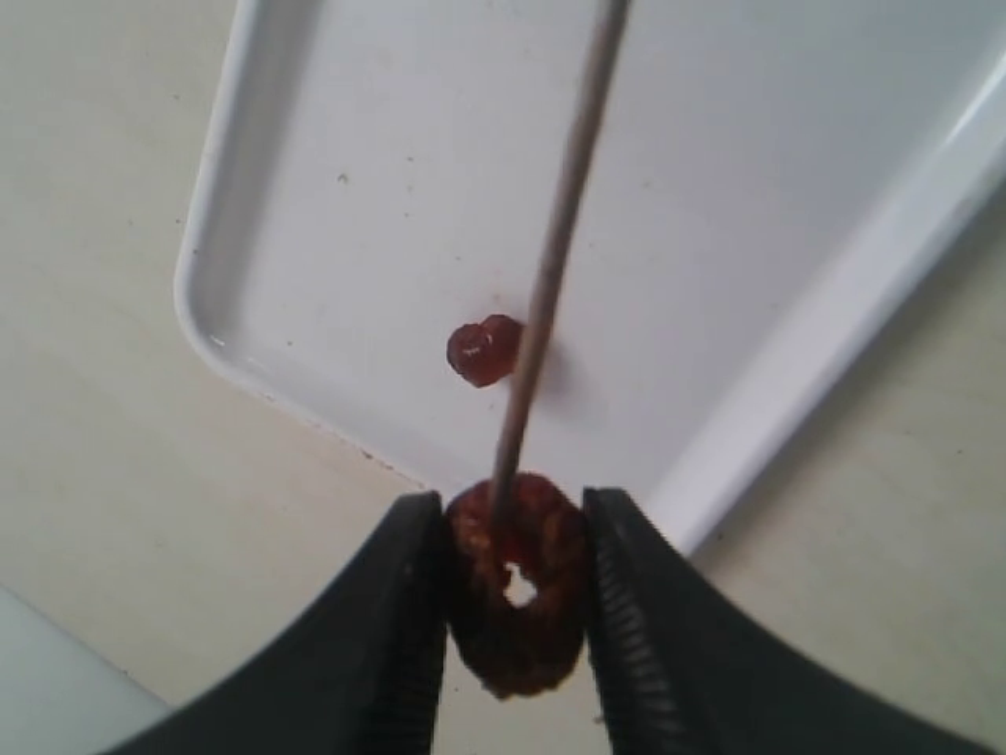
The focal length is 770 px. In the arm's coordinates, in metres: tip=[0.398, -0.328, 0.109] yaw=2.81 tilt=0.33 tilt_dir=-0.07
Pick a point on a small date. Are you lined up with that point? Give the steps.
Small date: at (483, 351)
Where the gripper would land: (511, 548)
Error right in the image ~ -0.041 m
Error up in the image ~ -0.019 m (measured parallel to the ground, though from here the point appears above the landing spot)
Image right, in the arm's axes = (cos(yaw), sin(yaw)) = (cos(2.81), sin(2.81)) = (-0.946, 0.326)
Image up, in the arm's axes = (-sin(yaw), cos(yaw)) = (-0.326, -0.946)
Move = error right * image right + error up * image up = -0.041 * (-0.946, 0.326) + (-0.019) * (-0.326, -0.946) = (0.045, 0.005) m
New position = tip + move = (0.398, -0.328) + (0.045, 0.005) = (0.443, -0.323) m
Distance to move = sqrt(0.045**2 + 0.005**2) = 0.045 m
Lined up (within 0.02 m)? 0.045 >= 0.02, so no
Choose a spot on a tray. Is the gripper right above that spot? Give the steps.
Tray: at (739, 189)
Where the gripper would land: (511, 548)
Error right in the image ~ 0.024 m
Error up in the image ~ 0.028 m
Image right, in the arm's axes = (cos(yaw), sin(yaw)) = (cos(2.81), sin(2.81)) = (-0.946, 0.326)
Image up, in the arm's axes = (-sin(yaw), cos(yaw)) = (-0.326, -0.946)
Move = error right * image right + error up * image up = 0.024 * (-0.946, 0.326) + 0.028 * (-0.326, -0.946) = (-0.032, -0.019) m
New position = tip + move = (0.398, -0.328) + (-0.032, -0.019) = (0.366, -0.347) m
Distance to move = sqrt((-0.032)**2 + (-0.019)**2) = 0.037 m
Lined up (within 0.02 m)? 0.037 >= 0.02, so no
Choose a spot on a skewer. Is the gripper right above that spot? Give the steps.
Skewer: at (561, 236)
Where the gripper would land: (511, 548)
Error right in the image ~ -0.022 m (measured parallel to the ground, though from here the point appears right of the landing spot)
Error up in the image ~ 0.012 m
Image right, in the arm's axes = (cos(yaw), sin(yaw)) = (cos(2.81), sin(2.81)) = (-0.946, 0.326)
Image up, in the arm's axes = (-sin(yaw), cos(yaw)) = (-0.326, -0.946)
Move = error right * image right + error up * image up = -0.022 * (-0.946, 0.326) + 0.012 * (-0.326, -0.946) = (0.017, -0.019) m
New position = tip + move = (0.398, -0.328) + (0.017, -0.019) = (0.415, -0.347) m
Distance to move = sqrt(0.017**2 + (-0.019)**2) = 0.025 m
Lined up (within 0.02 m)? 0.025 >= 0.02, so no
